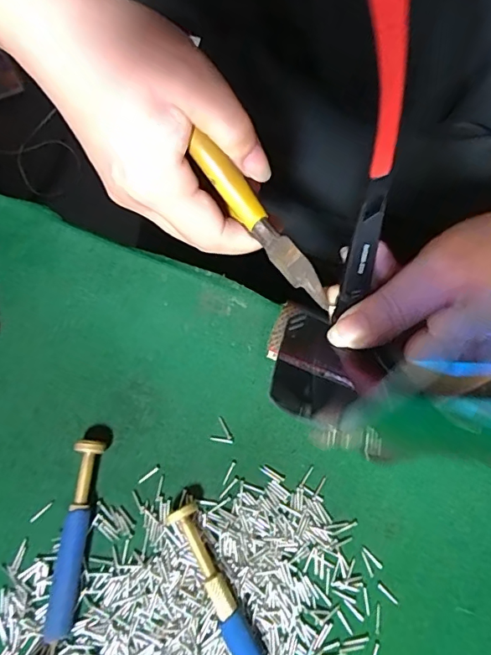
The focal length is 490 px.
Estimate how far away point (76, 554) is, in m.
0.23
